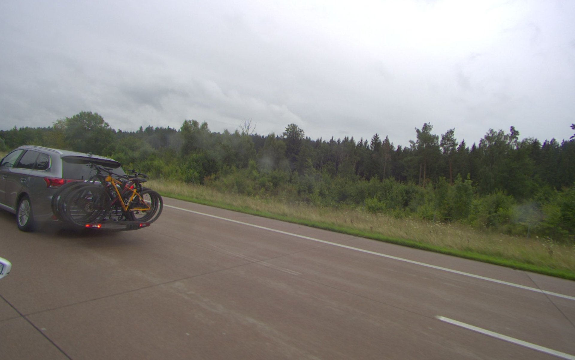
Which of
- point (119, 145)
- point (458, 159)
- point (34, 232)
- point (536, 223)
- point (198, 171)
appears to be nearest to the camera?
point (34, 232)

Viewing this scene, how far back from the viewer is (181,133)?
70.6 m

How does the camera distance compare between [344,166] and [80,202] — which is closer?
[80,202]

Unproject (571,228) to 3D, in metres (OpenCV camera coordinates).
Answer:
(20.07, 2.73, 20.95)

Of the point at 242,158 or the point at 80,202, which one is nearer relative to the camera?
the point at 80,202

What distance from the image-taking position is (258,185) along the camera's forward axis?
37.9m

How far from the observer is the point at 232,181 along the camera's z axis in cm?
3549

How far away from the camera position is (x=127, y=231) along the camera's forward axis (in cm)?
492

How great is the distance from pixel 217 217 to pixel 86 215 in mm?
7330

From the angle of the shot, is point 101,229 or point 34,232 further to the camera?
point 34,232

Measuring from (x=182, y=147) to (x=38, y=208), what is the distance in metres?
64.8

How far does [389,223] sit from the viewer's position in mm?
18165

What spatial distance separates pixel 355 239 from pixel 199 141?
6235 cm

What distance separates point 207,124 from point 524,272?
7285 cm

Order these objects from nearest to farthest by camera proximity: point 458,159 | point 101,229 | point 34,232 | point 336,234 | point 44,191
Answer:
point 101,229
point 44,191
point 34,232
point 336,234
point 458,159

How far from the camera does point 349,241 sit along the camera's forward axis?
9.90m

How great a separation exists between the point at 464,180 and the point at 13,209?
31477mm

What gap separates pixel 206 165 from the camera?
4152 centimetres

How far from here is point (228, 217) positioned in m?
12.1

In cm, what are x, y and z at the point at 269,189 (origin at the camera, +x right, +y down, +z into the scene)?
(-244, 20, 3686)

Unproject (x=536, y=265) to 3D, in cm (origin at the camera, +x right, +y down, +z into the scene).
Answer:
(824, 247, 983)

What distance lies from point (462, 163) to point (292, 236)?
71.5m

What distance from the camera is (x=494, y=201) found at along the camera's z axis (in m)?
27.4
